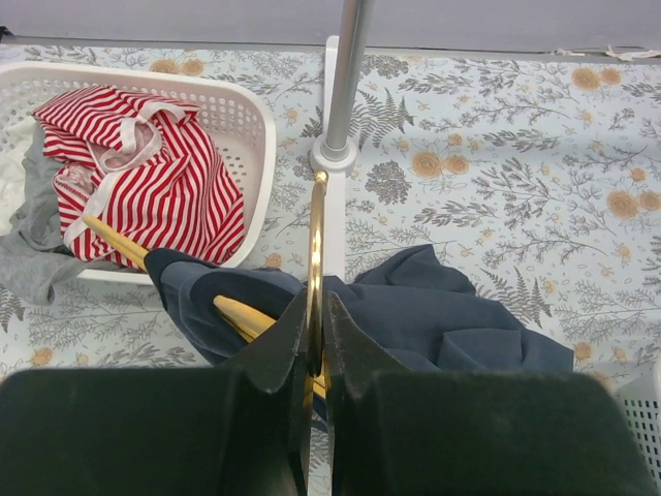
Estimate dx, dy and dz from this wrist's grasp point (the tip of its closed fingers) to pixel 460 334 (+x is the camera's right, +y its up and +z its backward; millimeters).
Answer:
(137, -63, -249)

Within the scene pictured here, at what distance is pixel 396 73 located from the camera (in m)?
0.580

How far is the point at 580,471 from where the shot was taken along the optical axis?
0.029 m

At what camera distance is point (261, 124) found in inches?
17.90

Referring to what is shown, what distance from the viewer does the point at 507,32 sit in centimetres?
58.9

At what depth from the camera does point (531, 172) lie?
1.765 ft

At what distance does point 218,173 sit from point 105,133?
0.124m

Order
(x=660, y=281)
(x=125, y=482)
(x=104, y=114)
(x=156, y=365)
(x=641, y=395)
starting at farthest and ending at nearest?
1. (x=660, y=281)
2. (x=156, y=365)
3. (x=104, y=114)
4. (x=641, y=395)
5. (x=125, y=482)

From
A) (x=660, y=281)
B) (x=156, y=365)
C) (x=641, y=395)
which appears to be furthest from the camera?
(x=660, y=281)

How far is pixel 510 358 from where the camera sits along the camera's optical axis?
0.392 metres

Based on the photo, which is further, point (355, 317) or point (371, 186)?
point (371, 186)

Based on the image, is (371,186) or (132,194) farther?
(371,186)

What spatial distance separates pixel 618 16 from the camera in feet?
1.872

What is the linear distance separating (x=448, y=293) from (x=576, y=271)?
0.187 m

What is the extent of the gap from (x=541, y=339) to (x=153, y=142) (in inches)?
17.51

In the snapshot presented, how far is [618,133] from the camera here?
0.563 m

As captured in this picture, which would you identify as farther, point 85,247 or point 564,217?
point 564,217

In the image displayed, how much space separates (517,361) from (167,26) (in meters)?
0.621

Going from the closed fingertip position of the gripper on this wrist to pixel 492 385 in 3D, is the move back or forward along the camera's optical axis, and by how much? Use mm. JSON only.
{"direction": "back", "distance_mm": 116}

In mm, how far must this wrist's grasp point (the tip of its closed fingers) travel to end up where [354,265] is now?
341

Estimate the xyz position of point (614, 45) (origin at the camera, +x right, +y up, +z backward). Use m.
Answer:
(0.449, 0.317, -0.616)

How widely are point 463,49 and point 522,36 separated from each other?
3.37 inches

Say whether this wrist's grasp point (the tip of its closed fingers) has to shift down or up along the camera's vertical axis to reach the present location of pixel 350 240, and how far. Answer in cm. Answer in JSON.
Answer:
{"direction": "up", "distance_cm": 3.2}

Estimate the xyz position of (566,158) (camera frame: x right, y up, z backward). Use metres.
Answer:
(0.333, 0.127, -0.547)

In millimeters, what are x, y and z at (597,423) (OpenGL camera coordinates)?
(22, -13, -31)

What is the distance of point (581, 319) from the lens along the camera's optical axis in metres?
0.478

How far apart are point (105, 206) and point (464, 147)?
0.441m
